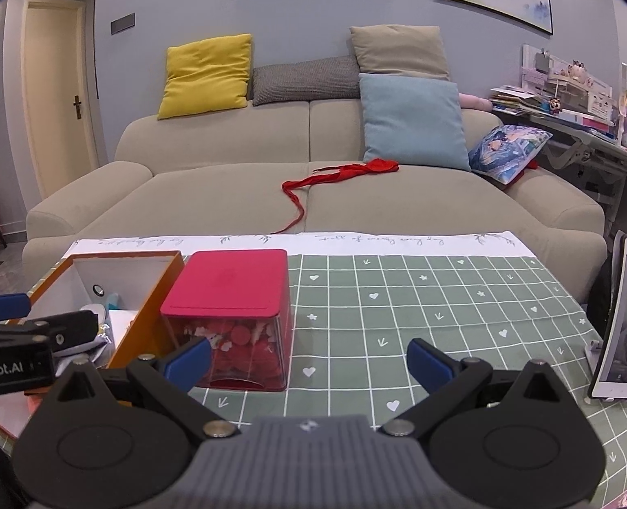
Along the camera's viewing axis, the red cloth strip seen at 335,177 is 91.0cm out.
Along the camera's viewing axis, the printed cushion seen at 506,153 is 95.4cm out.
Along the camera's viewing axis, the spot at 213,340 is 28.1cm out.
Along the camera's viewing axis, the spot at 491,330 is 38.9cm out.
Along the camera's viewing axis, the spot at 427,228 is 69.8cm out.
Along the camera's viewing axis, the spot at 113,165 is 116.7cm out.
